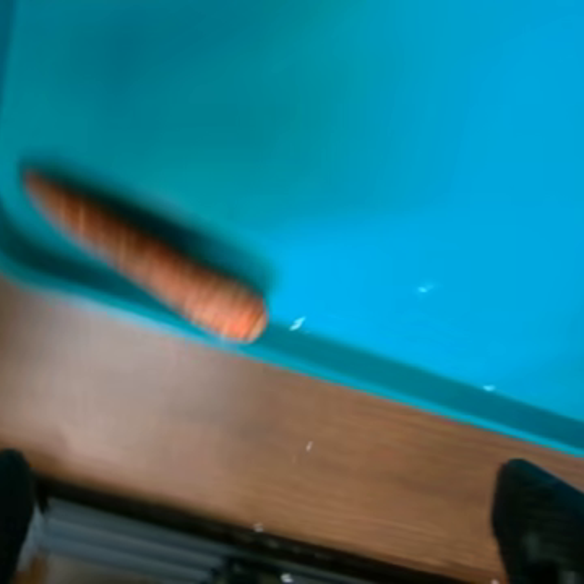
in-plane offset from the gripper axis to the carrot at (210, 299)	left: 23 mm; down: 31 mm
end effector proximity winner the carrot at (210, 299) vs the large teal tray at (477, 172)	the carrot
